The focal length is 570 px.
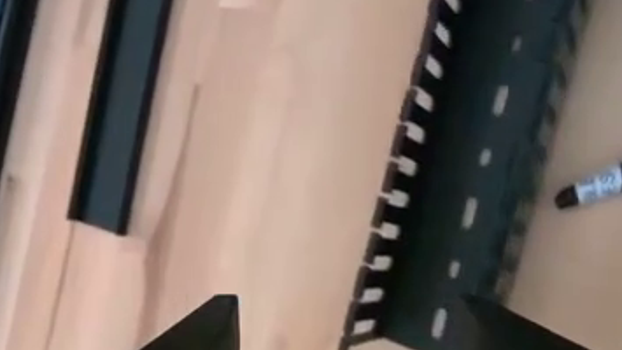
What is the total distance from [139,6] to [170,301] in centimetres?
19.1

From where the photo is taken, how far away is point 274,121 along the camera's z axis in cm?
30.7

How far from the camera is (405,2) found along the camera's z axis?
27.9 centimetres

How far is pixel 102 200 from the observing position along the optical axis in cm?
36.5

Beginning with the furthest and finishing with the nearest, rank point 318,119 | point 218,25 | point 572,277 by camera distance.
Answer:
1. point 218,25
2. point 318,119
3. point 572,277

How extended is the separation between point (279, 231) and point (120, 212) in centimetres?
11.7

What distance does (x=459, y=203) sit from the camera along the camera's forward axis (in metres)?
0.248

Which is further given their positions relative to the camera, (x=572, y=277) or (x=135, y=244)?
(x=135, y=244)

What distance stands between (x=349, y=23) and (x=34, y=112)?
0.260 meters

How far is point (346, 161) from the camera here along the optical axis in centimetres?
28.2

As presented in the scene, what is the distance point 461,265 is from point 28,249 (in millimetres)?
311

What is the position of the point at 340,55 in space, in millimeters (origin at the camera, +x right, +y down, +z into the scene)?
(15, -60, 293)

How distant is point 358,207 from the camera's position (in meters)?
0.274

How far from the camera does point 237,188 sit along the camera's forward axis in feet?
1.027

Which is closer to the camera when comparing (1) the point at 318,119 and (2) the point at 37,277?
(1) the point at 318,119

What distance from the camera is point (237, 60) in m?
0.327

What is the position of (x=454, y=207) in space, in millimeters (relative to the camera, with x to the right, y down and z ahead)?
(63, 14, 249)

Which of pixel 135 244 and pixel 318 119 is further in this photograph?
pixel 135 244

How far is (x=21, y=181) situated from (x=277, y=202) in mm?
229

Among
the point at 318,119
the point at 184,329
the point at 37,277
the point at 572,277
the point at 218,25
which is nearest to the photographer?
the point at 184,329

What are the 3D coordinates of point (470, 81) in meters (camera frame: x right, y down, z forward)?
(0.070, -0.041, 0.254)

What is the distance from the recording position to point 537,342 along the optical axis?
8.1 centimetres

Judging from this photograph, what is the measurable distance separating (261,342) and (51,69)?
26.4 cm
